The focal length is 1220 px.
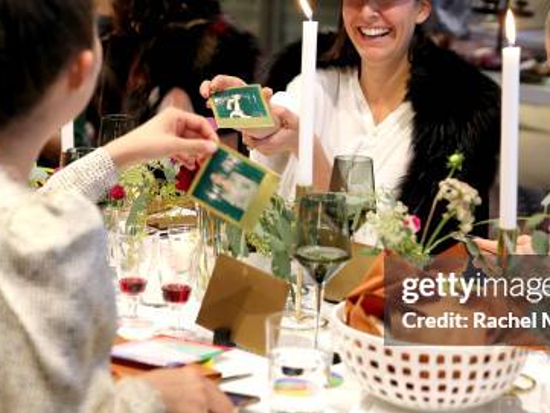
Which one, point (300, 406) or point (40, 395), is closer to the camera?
point (40, 395)

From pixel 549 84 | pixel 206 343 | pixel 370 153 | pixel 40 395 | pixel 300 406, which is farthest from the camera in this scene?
pixel 549 84

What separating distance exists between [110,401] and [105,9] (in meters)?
2.59

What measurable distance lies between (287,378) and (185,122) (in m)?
0.51

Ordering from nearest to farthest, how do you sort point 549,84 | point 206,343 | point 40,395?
1. point 40,395
2. point 206,343
3. point 549,84

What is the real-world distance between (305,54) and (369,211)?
0.29 m

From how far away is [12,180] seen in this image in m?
1.48

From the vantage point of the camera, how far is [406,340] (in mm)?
1649

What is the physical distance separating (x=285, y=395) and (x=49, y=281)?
45 centimetres

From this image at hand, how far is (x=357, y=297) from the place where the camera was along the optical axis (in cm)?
177

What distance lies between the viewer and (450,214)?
190cm

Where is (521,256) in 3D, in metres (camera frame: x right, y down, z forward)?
(0.37, 0.08, 1.82)

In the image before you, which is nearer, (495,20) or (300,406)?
(300,406)

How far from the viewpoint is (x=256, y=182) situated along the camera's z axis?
1795 mm

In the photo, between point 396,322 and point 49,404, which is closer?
point 49,404

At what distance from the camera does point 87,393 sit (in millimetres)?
1405

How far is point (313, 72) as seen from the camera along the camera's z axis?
2052mm

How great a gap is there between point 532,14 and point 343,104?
238 cm

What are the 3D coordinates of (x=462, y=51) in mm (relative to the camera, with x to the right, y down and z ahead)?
(796, -660, 5154)

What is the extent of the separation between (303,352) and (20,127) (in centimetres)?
51

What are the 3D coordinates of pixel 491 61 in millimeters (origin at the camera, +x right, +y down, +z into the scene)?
(923, -617, 5171)

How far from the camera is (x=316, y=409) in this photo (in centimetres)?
167

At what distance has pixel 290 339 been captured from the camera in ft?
5.60
